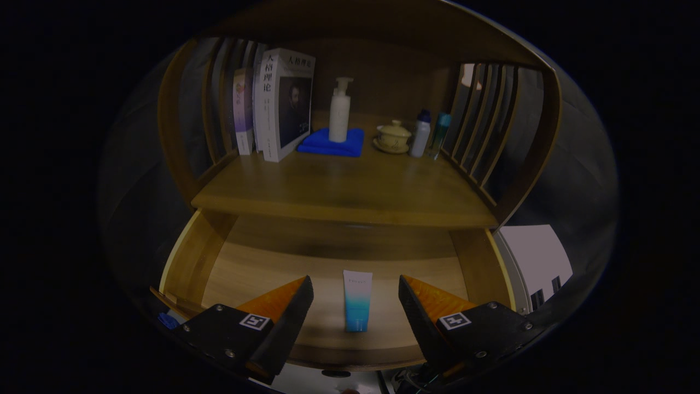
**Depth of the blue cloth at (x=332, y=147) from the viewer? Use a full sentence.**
In this image, the depth of the blue cloth at (x=332, y=147) is roughly 357 mm.

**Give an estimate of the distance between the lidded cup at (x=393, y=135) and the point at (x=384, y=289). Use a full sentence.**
The segment joining the lidded cup at (x=393, y=135) and the point at (x=384, y=289) has a length of 340 mm.

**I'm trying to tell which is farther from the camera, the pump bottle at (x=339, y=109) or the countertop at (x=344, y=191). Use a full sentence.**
As for the pump bottle at (x=339, y=109) and the countertop at (x=344, y=191), the farther away is the pump bottle.

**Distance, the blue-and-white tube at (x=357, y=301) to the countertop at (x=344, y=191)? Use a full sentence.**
The direct distance between the blue-and-white tube at (x=357, y=301) and the countertop at (x=344, y=191) works out to 193 mm.

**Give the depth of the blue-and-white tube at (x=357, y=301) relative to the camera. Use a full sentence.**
The estimated depth of the blue-and-white tube at (x=357, y=301) from the camera is 231 mm.

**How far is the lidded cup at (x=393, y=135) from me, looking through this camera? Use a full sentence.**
In camera coordinates, the lidded cup at (x=393, y=135) has a depth of 353 mm.

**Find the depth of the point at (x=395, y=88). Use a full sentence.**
The estimated depth of the point at (x=395, y=88) from the camera is 369 mm.

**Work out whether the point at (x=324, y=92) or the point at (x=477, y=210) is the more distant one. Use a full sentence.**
Between the point at (x=324, y=92) and the point at (x=477, y=210), the object deeper in the scene is the point at (x=324, y=92).

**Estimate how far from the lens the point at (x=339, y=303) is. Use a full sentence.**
The estimated depth of the point at (x=339, y=303) from the camera is 235 mm.

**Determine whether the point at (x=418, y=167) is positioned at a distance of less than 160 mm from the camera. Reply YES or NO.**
NO

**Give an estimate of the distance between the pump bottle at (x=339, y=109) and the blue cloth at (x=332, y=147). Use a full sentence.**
The estimated distance from the blue cloth at (x=332, y=147) to the pump bottle at (x=339, y=109) is 99 mm.

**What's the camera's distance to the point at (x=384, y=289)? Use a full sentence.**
The camera is separated from the point at (x=384, y=289) by 257 mm.

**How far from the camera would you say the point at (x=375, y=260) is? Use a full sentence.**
The point at (x=375, y=260) lies at roughly 298 mm from the camera.

